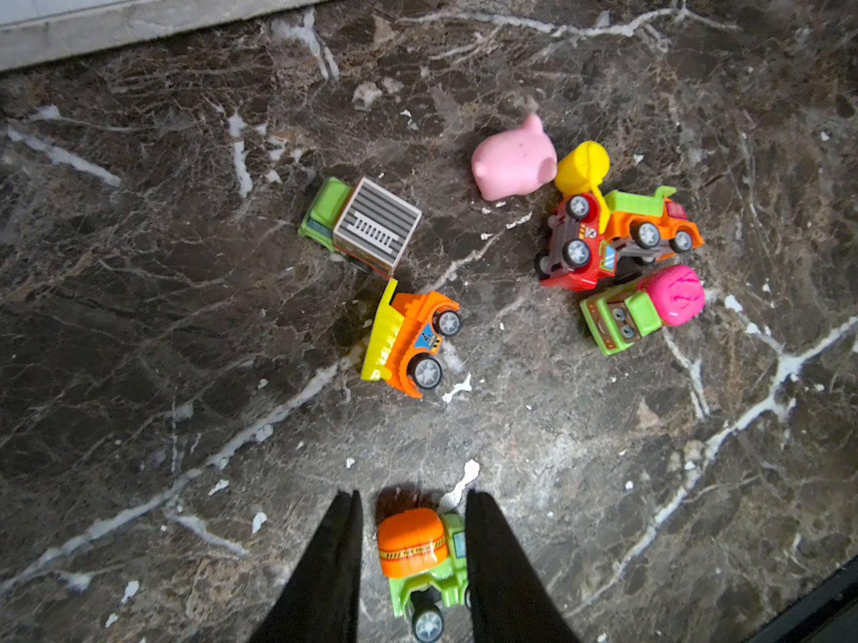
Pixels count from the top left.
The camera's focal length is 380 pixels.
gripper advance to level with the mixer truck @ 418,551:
3 centimeters.
